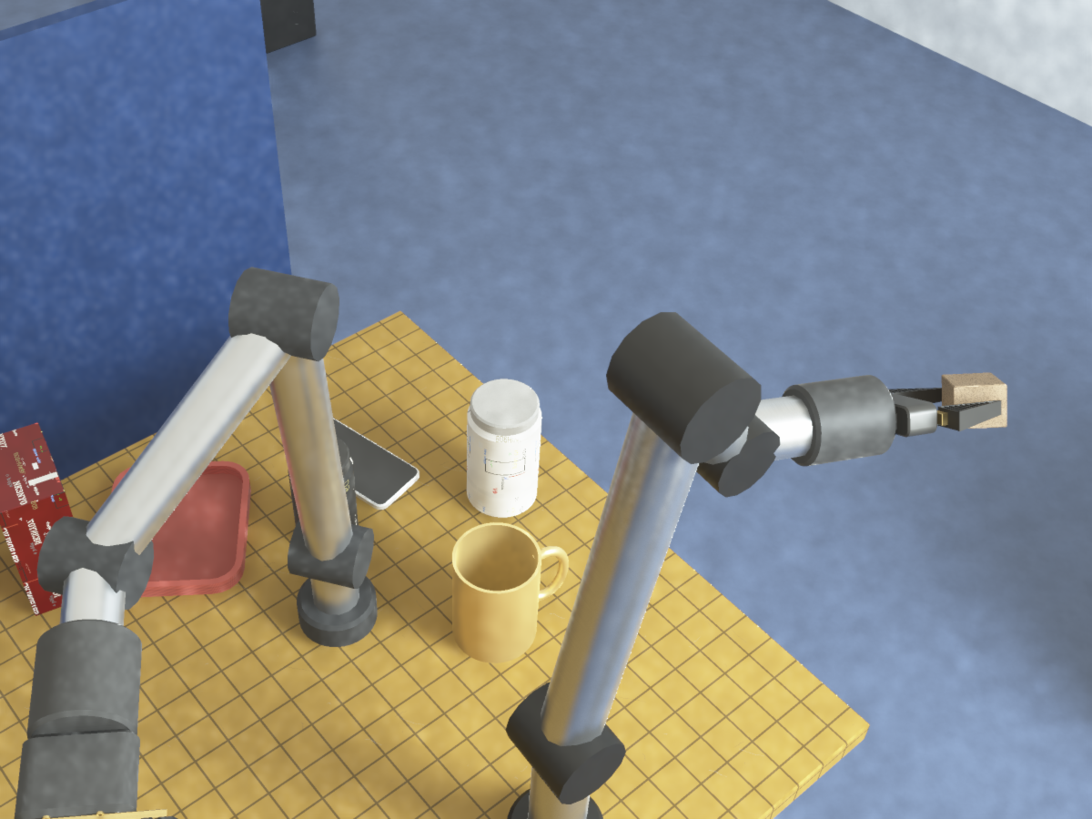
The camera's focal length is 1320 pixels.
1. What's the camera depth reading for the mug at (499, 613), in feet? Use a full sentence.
The depth of the mug at (499, 613) is 4.1 ft.
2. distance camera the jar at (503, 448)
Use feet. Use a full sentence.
The jar at (503, 448) has a depth from the camera of 4.4 ft.
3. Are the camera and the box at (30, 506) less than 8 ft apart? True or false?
True.
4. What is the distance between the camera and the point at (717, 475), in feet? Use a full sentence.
The point at (717, 475) has a depth from the camera of 3.3 ft.
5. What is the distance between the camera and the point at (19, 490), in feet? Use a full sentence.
The photo places the point at (19, 490) at a depth of 4.0 ft.
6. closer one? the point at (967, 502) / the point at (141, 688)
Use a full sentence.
Comparing the point at (967, 502) and the point at (141, 688), the smaller distance from the camera belongs to the point at (141, 688).
